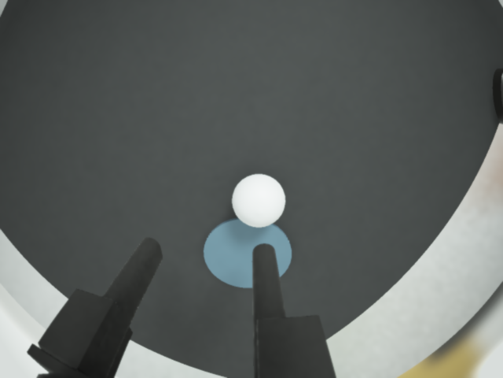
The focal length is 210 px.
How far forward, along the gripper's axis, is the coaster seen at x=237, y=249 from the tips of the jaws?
7.3 centimeters
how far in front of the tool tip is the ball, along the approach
3.6 centimeters
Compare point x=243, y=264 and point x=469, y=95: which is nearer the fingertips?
Point x=243, y=264
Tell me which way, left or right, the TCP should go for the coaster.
Right
